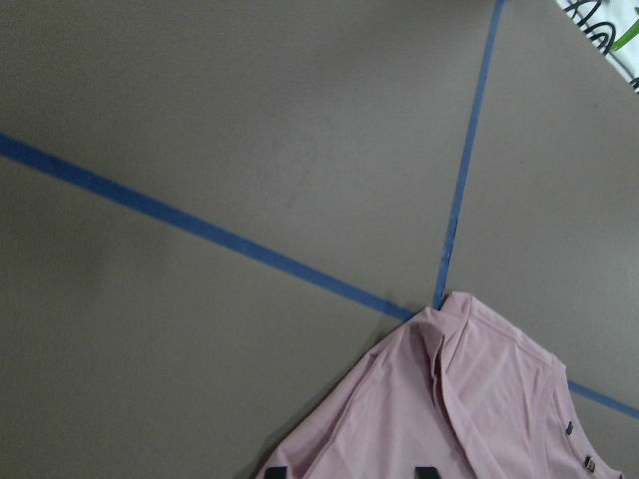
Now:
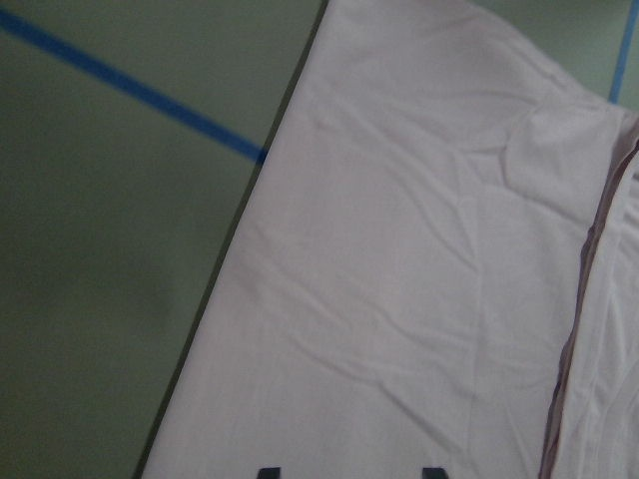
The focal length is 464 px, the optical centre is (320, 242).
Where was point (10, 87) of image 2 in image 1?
out of view
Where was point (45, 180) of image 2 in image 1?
out of view
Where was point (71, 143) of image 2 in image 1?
out of view
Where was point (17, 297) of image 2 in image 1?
out of view
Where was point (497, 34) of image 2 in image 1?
out of view
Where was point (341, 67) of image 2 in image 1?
out of view
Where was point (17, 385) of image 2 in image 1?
out of view
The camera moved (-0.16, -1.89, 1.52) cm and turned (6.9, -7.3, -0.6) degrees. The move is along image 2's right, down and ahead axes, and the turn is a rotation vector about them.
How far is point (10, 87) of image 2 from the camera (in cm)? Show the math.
Match in image 1: out of view, so can't triangulate
Depth by eye: about 22.4 cm
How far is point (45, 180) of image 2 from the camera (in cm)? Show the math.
Match in image 1: out of view, so can't triangulate
Depth by eye: about 22.4 cm
